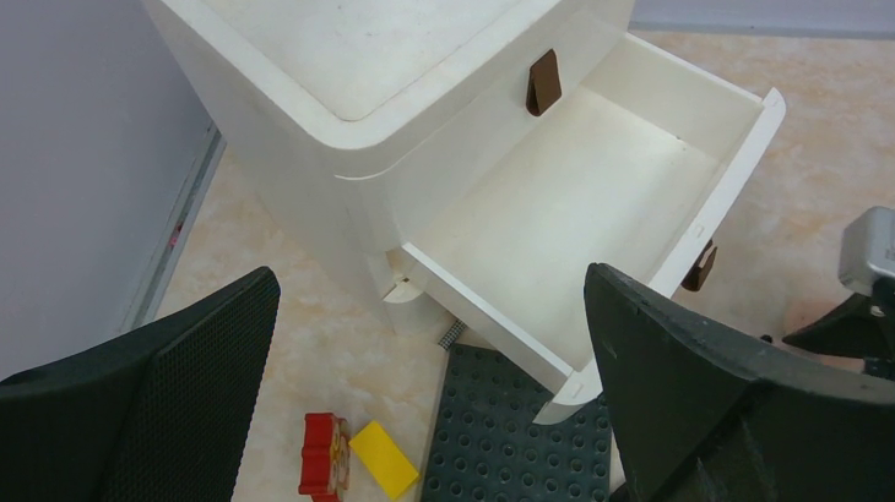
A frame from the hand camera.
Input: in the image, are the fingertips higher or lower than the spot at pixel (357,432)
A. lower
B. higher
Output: B.
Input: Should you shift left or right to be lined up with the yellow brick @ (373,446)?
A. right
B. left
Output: B.
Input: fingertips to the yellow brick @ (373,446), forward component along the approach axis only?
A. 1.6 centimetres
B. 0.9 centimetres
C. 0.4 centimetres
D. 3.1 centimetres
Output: D.
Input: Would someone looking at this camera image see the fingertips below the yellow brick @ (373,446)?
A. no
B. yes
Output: A.
